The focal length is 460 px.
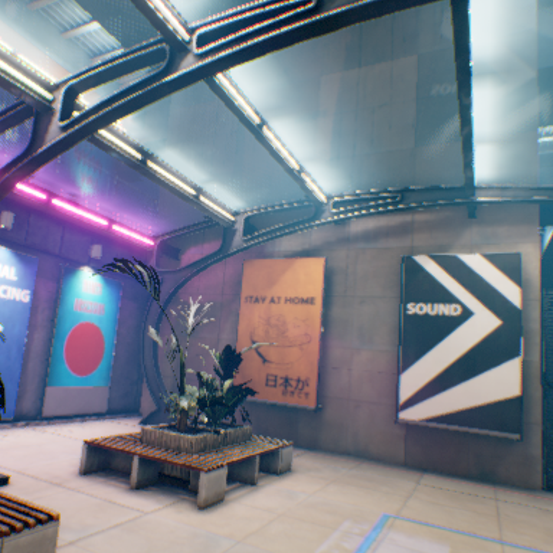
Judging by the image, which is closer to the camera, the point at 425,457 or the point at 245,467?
the point at 245,467

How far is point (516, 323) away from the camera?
11800mm

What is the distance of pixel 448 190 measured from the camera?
1234 cm

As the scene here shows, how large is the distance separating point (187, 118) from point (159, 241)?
5.69 meters

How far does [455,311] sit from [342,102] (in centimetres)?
772

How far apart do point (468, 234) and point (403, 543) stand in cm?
896

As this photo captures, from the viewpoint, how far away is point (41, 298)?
1216 cm

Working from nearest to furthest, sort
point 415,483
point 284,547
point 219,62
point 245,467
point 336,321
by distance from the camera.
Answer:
point 284,547, point 219,62, point 245,467, point 415,483, point 336,321

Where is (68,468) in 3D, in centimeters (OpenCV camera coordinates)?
(-392, 362, 811)

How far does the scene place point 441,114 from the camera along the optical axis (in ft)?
47.2

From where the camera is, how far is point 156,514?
21.0 ft

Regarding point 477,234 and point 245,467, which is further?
point 477,234

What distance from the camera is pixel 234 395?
31.8 feet

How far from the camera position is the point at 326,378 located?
14.0 metres

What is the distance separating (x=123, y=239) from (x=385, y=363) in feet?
28.5

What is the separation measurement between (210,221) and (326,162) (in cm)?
420

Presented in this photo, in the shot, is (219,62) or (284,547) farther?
(219,62)

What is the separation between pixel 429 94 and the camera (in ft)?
48.0

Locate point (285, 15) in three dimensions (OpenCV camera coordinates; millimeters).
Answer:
(85, -3523, 6400)

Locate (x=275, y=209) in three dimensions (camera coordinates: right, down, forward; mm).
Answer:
(-100, -1983, 13954)

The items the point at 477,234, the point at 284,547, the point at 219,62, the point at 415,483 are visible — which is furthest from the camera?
the point at 477,234

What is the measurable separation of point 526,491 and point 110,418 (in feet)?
38.0

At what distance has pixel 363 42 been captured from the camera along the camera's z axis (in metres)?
15.8
